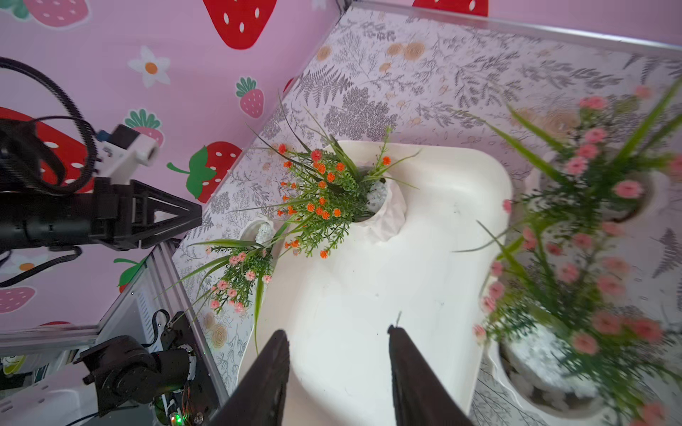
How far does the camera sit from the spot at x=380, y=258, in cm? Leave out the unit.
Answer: 35.0
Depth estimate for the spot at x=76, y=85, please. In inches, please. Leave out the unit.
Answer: 15.4
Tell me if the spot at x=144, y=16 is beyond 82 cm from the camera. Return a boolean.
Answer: false
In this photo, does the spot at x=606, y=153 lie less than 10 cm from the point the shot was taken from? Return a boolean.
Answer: false
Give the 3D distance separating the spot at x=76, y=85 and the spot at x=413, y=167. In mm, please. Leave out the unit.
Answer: 555
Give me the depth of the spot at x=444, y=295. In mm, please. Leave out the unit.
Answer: 300
